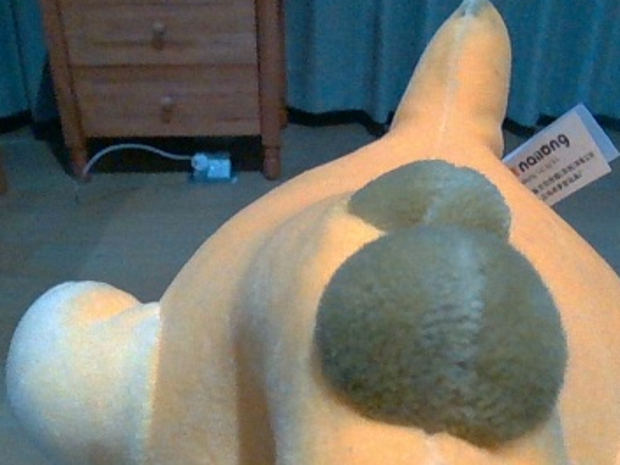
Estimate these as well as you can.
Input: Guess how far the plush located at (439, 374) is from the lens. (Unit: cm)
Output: Approximately 5.8 cm
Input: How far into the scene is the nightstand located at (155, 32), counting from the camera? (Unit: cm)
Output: Approximately 136.6 cm
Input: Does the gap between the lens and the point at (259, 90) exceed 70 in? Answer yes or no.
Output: No
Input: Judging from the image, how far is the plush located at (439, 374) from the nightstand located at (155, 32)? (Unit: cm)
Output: Approximately 139.8 cm
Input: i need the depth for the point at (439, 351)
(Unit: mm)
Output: Approximately 58 mm
